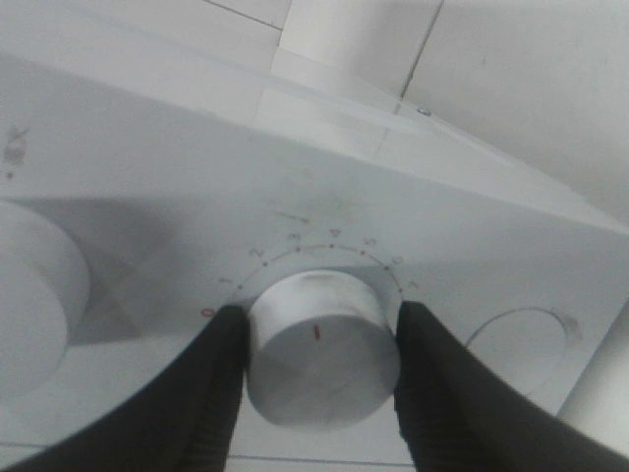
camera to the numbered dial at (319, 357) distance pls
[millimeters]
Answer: 101 millimetres
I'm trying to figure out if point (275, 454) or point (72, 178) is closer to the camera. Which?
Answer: point (72, 178)
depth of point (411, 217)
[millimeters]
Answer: 118 millimetres
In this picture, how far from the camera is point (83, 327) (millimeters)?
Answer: 113 millimetres
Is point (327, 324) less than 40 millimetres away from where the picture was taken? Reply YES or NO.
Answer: NO
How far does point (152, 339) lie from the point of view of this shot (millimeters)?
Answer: 118 millimetres
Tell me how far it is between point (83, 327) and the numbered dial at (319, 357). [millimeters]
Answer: 56 millimetres
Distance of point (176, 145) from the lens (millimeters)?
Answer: 101 millimetres
